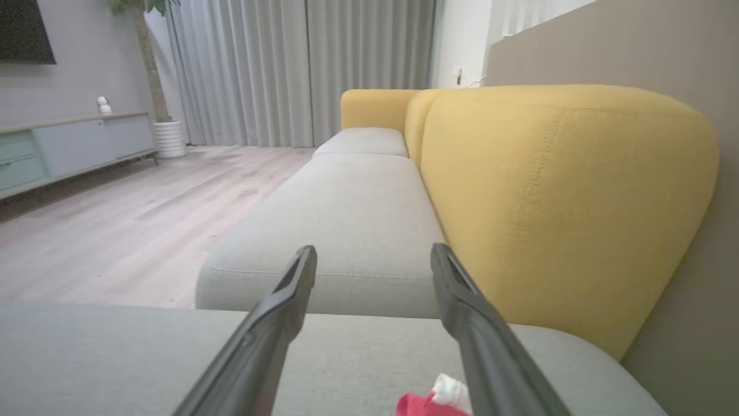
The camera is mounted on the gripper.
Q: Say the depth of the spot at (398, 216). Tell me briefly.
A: The distance from the camera to the spot at (398, 216) is 29.5 in.
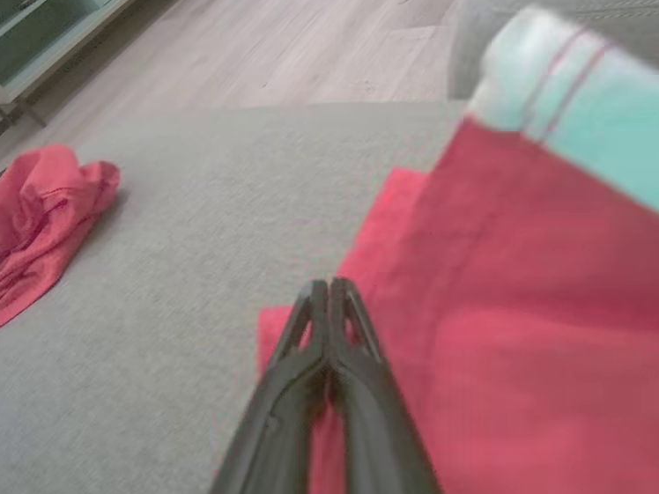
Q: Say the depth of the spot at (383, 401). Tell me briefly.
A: The distance from the camera to the spot at (383, 401) is 2.7 in.
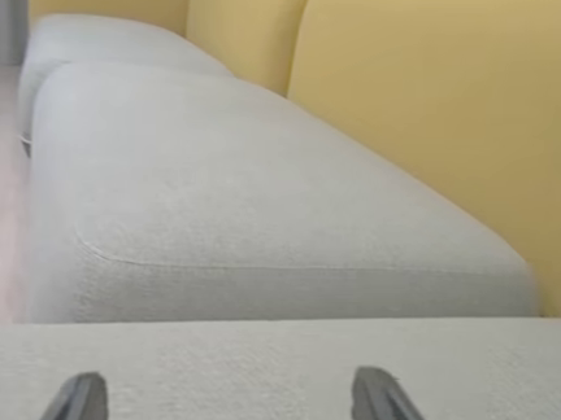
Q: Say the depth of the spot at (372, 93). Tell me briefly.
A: The distance from the camera to the spot at (372, 93) is 50.5 in.
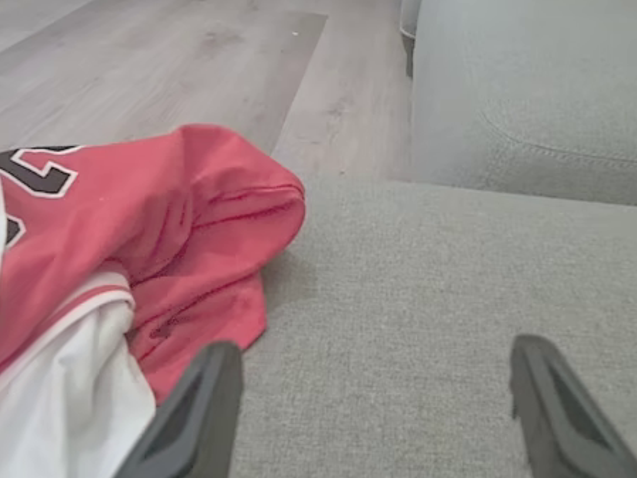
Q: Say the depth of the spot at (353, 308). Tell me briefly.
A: The distance from the camera to the spot at (353, 308) is 11.8 in.
